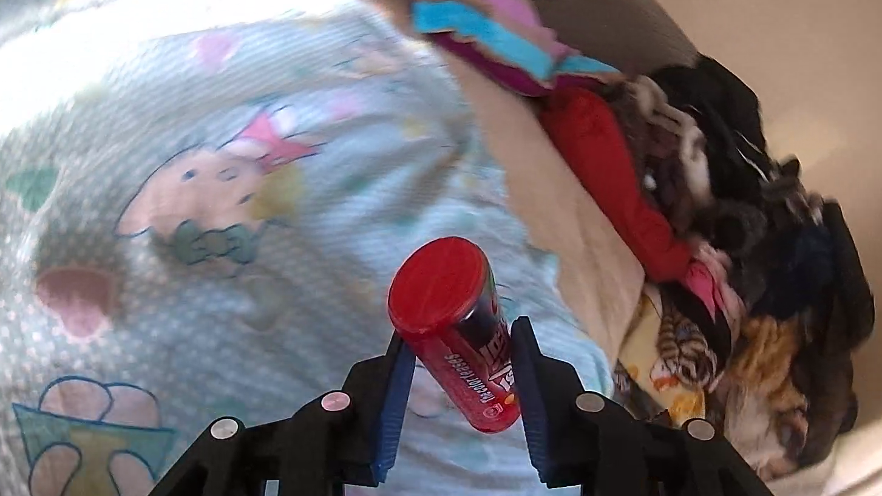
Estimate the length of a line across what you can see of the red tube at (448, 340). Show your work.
Actual size ≈ 3.0 cm
Edge pixels: (412, 351), (507, 324)
Apparent size = √((507 - 412)² + (351 - 324)²) = 99 px
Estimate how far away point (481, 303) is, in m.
0.102
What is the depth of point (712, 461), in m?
0.054
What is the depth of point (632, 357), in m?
0.804
